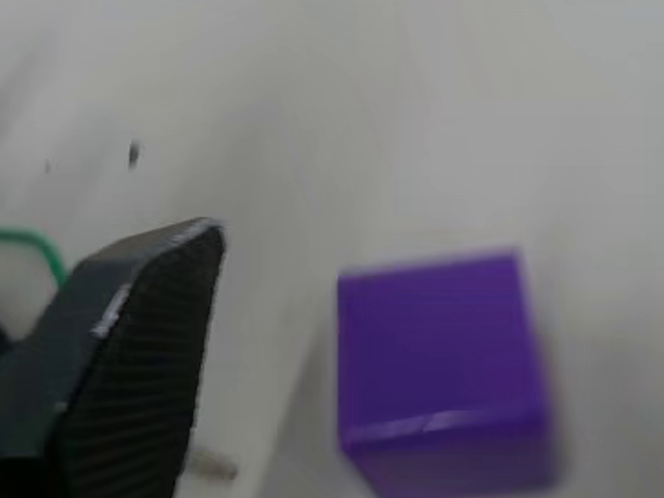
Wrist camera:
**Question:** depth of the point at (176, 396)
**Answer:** about 81 millimeters

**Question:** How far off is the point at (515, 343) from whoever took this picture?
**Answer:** about 98 millimeters

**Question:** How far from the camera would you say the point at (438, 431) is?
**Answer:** about 96 millimeters

